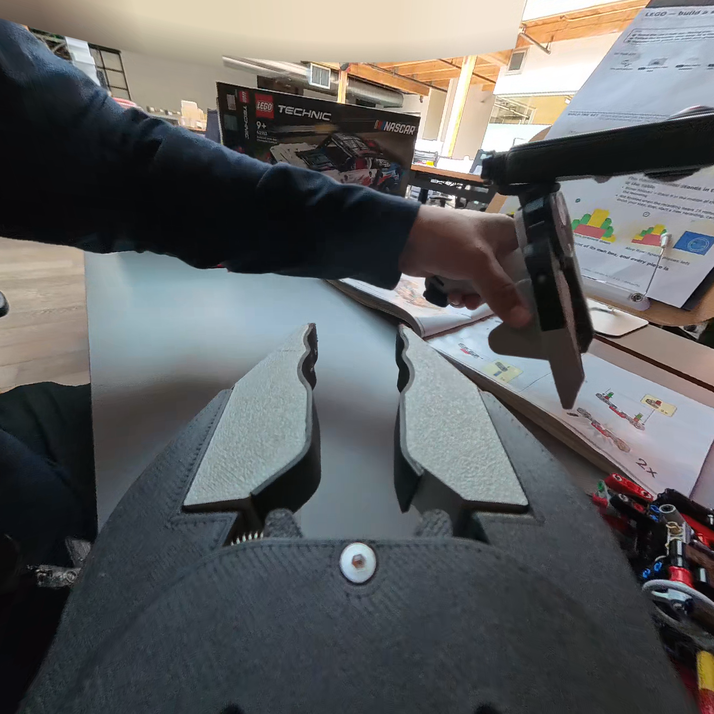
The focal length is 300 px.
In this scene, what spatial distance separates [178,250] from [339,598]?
0.31 metres

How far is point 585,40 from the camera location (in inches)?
193.73

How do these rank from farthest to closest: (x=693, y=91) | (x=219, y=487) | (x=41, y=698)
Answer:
(x=693, y=91)
(x=219, y=487)
(x=41, y=698)

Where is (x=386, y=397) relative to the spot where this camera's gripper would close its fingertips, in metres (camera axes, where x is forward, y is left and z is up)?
(0.126, -0.028, -0.052)

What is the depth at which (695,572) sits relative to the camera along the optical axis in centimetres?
13.3

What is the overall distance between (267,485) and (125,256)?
1.871ft

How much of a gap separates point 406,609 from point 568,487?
0.05 m

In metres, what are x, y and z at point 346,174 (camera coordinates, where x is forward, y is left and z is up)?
(0.756, 0.027, 0.459)

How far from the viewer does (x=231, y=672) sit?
0.04m

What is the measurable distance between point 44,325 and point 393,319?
1.82 m

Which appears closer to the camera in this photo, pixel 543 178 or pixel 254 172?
pixel 543 178

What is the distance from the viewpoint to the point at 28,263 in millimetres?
1945

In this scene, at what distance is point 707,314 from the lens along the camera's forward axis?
359 mm

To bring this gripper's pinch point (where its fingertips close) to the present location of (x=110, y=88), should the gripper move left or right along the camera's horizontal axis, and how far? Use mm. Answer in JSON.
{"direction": "left", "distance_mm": 3868}

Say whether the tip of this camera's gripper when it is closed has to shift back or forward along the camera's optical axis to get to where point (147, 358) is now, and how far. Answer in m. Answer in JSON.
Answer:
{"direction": "forward", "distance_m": 0.127}

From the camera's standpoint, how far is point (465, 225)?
0.782 feet

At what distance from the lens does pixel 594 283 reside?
41.2 cm

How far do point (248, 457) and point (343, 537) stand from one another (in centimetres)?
13.1

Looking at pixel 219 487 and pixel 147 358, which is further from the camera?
pixel 147 358

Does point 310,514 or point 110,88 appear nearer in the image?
point 310,514

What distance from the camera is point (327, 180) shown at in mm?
253

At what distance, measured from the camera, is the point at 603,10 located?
4.44 metres

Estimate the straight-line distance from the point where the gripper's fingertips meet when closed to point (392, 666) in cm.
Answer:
12.6

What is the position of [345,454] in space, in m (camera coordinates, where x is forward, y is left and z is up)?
(0.221, 0.008, -0.072)

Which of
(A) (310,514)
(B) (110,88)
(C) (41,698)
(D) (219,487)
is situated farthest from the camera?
(B) (110,88)

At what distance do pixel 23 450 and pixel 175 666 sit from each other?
30.2cm

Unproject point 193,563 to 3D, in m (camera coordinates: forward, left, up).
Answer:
(0.053, 0.029, -0.036)
